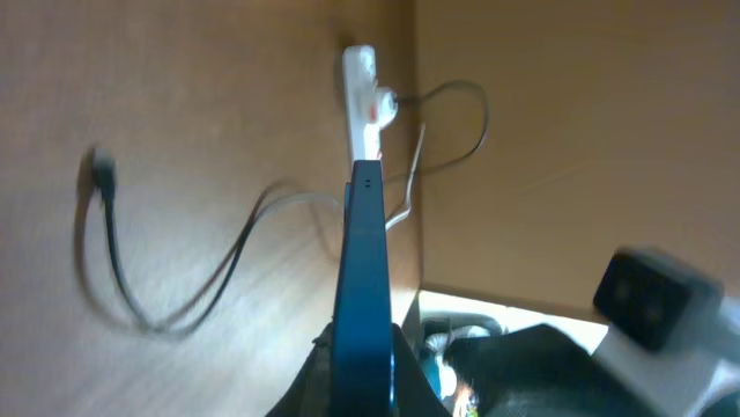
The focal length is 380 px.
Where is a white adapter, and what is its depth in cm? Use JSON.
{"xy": [371, 99], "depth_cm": 50.8}
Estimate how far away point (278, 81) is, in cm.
37.9
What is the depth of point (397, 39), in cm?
71.8
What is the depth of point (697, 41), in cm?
65.2
